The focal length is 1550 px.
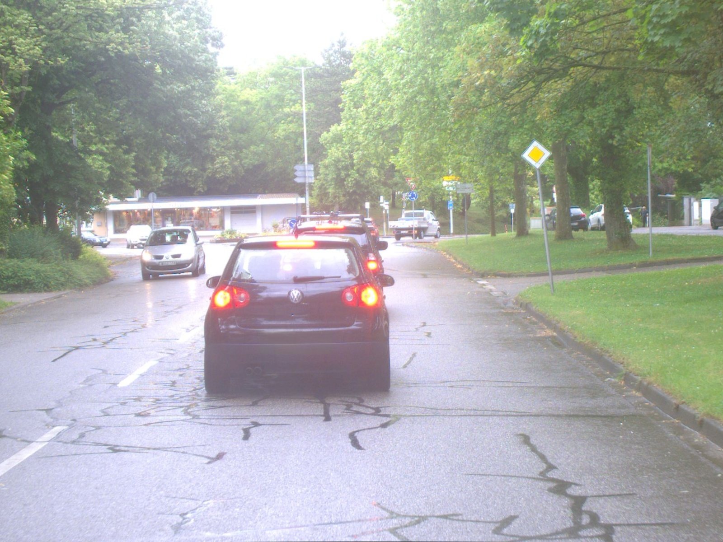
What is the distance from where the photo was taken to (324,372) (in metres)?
13.8

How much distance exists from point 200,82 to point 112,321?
22.3 metres

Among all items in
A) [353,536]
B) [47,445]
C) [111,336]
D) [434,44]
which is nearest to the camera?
[353,536]

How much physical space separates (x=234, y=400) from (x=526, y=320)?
11444 mm

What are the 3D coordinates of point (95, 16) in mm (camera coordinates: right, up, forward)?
(-7172, 6823, 41669)

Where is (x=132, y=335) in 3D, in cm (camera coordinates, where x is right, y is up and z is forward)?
(-328, -92, 2220)

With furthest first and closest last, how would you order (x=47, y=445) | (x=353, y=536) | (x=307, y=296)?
(x=307, y=296) > (x=47, y=445) > (x=353, y=536)

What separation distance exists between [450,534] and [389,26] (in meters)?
63.0

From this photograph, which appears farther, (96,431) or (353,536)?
(96,431)

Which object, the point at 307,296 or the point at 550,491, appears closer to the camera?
the point at 550,491

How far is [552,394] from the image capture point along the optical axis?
14245 millimetres

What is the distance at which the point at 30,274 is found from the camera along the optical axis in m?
41.4

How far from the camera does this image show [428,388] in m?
14.7

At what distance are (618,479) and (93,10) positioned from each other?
33417 millimetres

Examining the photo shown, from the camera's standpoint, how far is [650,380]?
14.6 meters

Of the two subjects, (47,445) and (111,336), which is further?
(111,336)

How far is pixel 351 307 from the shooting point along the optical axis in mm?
13743

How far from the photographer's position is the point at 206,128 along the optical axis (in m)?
49.0

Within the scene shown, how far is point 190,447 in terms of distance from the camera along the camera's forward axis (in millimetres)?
10959

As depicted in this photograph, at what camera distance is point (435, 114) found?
5583cm

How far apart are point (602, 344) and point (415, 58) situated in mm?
37890

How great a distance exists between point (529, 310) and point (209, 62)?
2307 centimetres

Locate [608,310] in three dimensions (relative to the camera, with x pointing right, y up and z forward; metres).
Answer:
(3.81, -0.60, 23.85)
